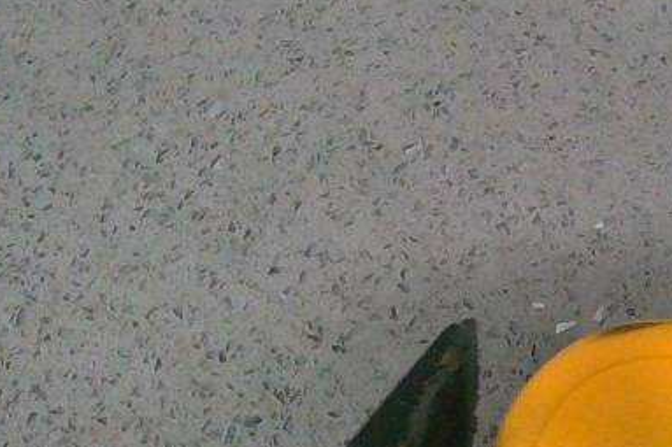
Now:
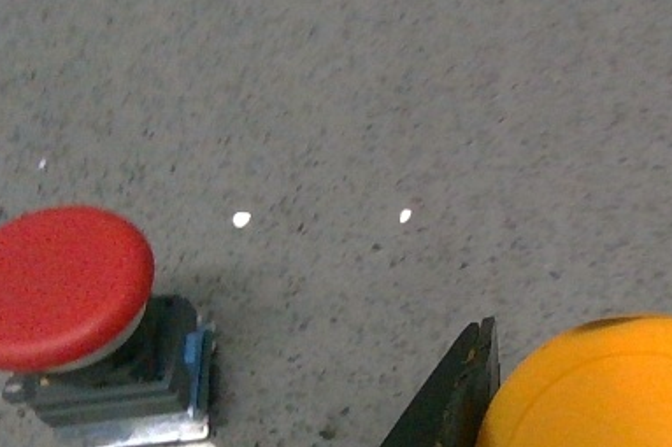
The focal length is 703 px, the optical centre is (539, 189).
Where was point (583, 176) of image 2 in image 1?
out of view
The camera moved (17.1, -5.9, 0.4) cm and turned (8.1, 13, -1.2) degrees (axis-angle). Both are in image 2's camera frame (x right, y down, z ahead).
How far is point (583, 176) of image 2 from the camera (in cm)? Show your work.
Match in image 1: out of view, so can't triangulate
Depth by eye ≈ 27.4 cm
